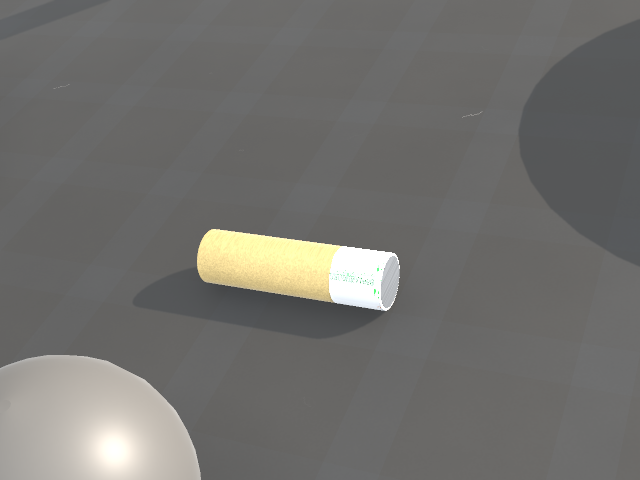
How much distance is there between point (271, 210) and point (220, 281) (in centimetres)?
4.6

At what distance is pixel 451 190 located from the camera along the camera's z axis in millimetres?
335

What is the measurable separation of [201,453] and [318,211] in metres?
0.109

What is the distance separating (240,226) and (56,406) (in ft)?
0.496

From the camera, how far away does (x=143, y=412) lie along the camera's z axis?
207mm

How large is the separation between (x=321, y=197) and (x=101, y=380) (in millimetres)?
153

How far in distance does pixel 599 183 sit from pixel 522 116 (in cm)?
5.2

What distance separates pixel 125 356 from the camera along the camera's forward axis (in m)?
0.299

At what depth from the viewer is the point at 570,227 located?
30.9 centimetres

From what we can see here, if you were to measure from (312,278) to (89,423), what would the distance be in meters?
0.109

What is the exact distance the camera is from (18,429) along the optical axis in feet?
0.632

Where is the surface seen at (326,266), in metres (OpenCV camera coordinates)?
(0.002, 0.008, 0.290)

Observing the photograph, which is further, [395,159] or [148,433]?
[395,159]

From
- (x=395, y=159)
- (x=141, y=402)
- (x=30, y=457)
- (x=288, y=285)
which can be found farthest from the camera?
(x=395, y=159)

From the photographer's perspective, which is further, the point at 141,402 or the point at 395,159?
the point at 395,159

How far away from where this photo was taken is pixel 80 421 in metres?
0.196

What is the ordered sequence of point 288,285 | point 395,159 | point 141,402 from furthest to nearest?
1. point 395,159
2. point 288,285
3. point 141,402

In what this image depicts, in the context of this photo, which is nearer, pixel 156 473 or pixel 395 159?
pixel 156 473

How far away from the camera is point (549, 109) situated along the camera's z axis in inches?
14.28

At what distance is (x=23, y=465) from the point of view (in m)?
0.189

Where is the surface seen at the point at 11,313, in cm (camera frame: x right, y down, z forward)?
(-10.8, 2.6, 32.6)

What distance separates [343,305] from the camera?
0.982 feet

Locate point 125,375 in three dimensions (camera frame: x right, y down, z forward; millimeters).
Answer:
(-45, 32, 217)
